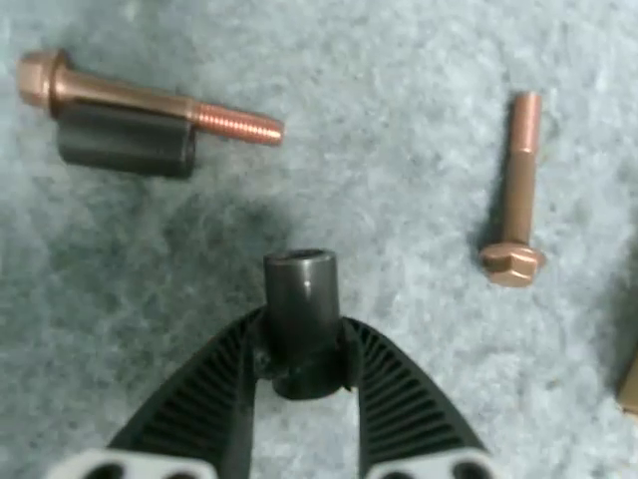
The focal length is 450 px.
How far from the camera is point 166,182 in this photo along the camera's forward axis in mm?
138

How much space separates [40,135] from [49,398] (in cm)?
7.5

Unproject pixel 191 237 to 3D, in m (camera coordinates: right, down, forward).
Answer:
(-0.042, -0.001, 0.136)

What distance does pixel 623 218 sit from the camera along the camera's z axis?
17.4cm

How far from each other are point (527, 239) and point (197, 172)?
0.110m

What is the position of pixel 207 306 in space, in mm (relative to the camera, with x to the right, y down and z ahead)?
(-37, 20, 133)

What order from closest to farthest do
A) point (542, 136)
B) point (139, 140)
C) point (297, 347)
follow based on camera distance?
point (297, 347) → point (139, 140) → point (542, 136)

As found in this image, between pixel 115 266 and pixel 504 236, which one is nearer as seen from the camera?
pixel 115 266

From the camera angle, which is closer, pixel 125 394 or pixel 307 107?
pixel 125 394

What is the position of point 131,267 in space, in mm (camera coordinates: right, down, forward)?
(-58, 8, 131)

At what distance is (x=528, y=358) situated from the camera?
153 mm

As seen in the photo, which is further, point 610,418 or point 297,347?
point 610,418

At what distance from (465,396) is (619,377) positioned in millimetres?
61

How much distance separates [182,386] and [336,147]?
93 mm

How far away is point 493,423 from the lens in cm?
14.6

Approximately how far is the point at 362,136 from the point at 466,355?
8.2 cm

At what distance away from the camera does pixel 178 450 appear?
0.077 m

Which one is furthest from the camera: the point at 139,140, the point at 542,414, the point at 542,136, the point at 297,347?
the point at 542,136

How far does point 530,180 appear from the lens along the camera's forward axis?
0.522 ft

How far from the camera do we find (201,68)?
5.85 inches

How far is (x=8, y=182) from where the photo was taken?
0.420 feet

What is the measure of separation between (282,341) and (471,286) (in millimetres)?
75

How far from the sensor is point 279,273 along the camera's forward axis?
105 millimetres
